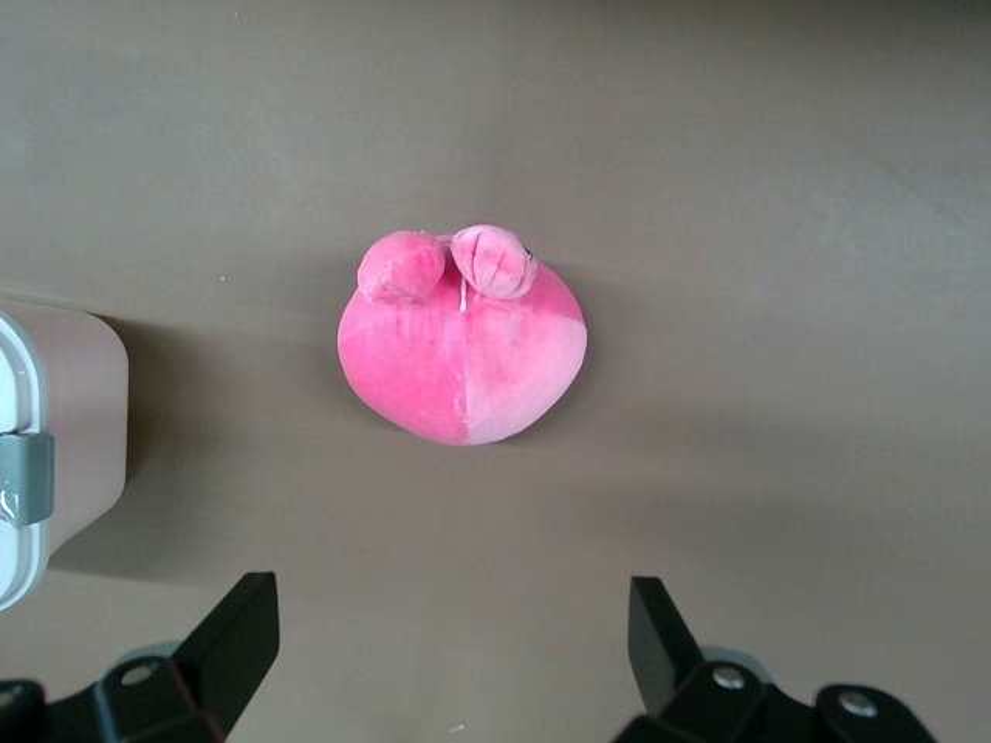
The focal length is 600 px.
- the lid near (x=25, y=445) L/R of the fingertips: left
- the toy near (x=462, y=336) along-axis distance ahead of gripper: 10 in
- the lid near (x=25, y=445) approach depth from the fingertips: 9 in
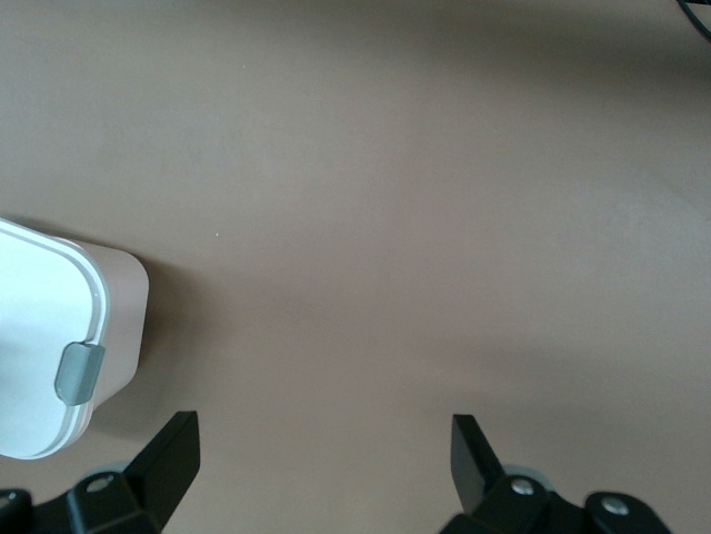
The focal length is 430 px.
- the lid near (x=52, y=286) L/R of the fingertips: left
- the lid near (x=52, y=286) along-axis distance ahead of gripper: 11 in
